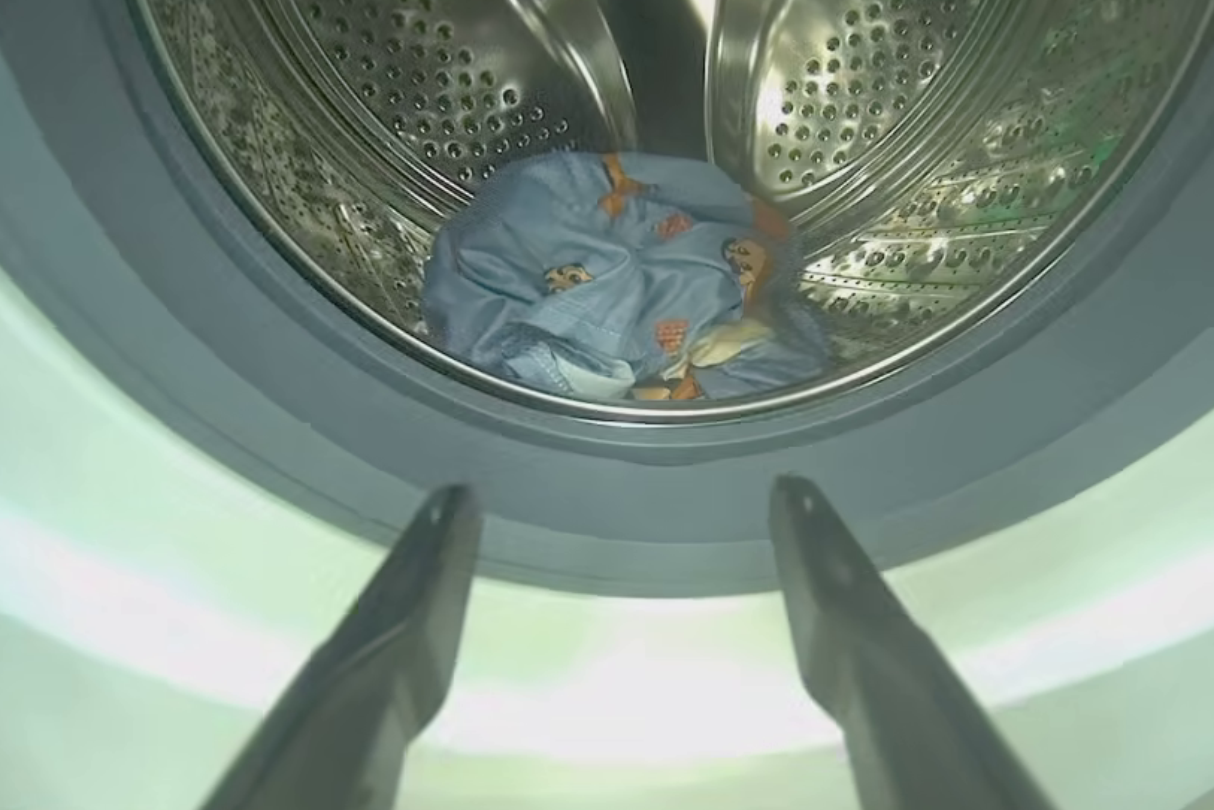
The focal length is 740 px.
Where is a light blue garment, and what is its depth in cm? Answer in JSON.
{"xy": [581, 277], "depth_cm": 31.2}
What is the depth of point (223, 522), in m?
0.179
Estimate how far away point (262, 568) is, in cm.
19.1
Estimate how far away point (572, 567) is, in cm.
21.5
